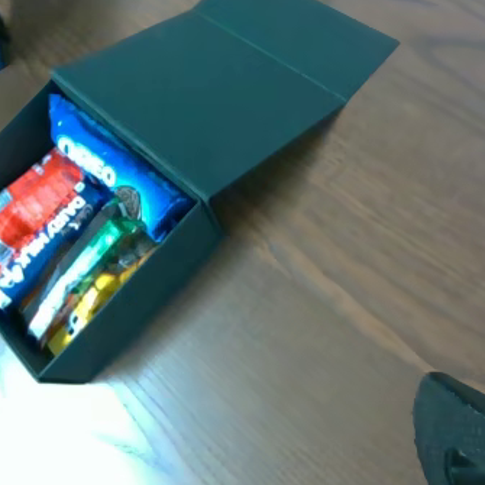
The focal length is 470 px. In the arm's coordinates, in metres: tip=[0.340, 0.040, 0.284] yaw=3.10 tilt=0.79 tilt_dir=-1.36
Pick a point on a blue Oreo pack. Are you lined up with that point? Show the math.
Blue Oreo pack: at (157, 204)
Spot straight below the gripper: (275, 404)
Offset right in the picture ≈ -0.075 m
Offset up in the picture ≈ 0.144 m
Picture right, in the arm's axes = (cos(yaw), sin(yaw)) = (cos(3.10), sin(3.10)) = (-0.999, 0.042)
Picture up, in the arm's axes = (-sin(yaw), cos(yaw)) = (-0.042, -0.999)
Move = offset right * picture right + offset up * picture up = -0.075 * (-0.999, 0.042) + 0.144 * (-0.042, -0.999) = (0.069, -0.147) m
Target = tip + move = (0.340, 0.040) + (0.069, -0.147) = (0.409, -0.107) m
Distance to move = sqrt(0.069^2 + (-0.147)^2) = 0.162 m
Lined up (within 0.02 m)? 0.162 >= 0.02, so no
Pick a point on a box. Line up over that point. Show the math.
Box: at (214, 87)
Spot straight below the gripper: (275, 404)
Offset right in the picture ≈ -0.034 m
Offset up in the picture ≈ 0.271 m
Picture right, in the arm's axes = (cos(yaw), sin(yaw)) = (cos(3.10), sin(3.10)) = (-0.999, 0.042)
Picture up, in the arm's axes = (-sin(yaw), cos(yaw)) = (-0.042, -0.999)
Move = offset right * picture right + offset up * picture up = -0.034 * (-0.999, 0.042) + 0.271 * (-0.042, -0.999) = (0.023, -0.272) m
Target = tip + move = (0.340, 0.040) + (0.023, -0.272) = (0.363, -0.232) m
Distance to move = sqrt(0.023^2 + (-0.272)^2) = 0.273 m
Lined up already (within 0.02 m)? 0.273 >= 0.02, so no
